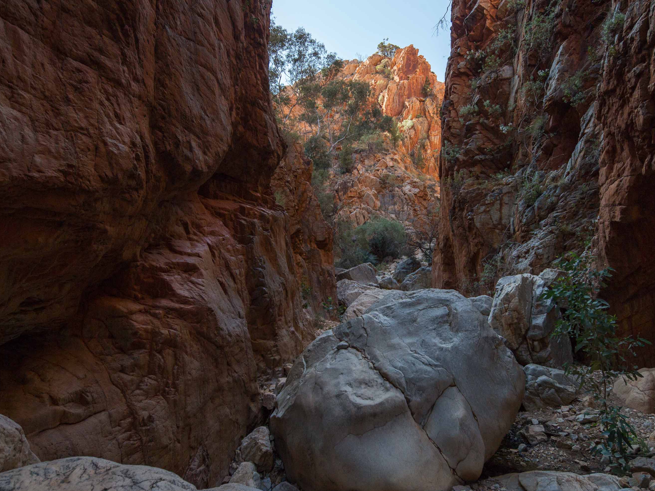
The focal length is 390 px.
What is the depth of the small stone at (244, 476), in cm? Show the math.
Opposite edges: (228, 481), (260, 481)
Real size ≈ 31.8 cm
Apparent size = 260 − 228 = 32 px
Distance = focal length × real size / apparent size = 390 × 31.8 / 32 = 387.6 cm
